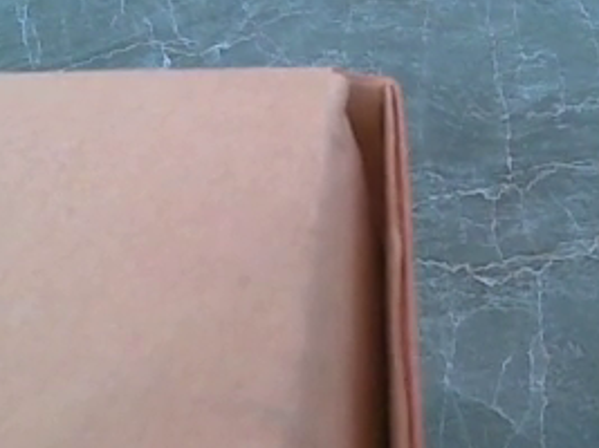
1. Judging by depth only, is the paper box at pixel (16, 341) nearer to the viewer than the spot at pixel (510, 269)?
yes
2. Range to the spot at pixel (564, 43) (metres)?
It's about 0.191 metres away.
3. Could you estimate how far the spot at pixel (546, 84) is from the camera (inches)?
7.3 inches, roughly.
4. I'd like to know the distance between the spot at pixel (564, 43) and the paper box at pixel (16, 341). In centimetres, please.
Around 15.7 centimetres.
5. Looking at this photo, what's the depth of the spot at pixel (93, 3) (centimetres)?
Maybe 22.3 centimetres.
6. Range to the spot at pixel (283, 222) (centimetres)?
6.9 centimetres, roughly.
